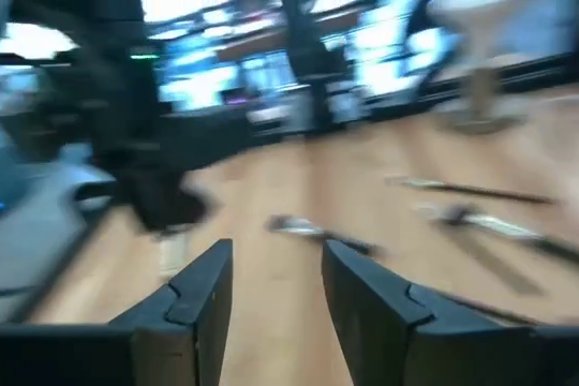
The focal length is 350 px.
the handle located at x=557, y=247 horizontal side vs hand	Right.
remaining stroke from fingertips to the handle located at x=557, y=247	15.3 centimeters.
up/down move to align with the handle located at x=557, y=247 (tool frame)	Down by 7.8 centimeters.
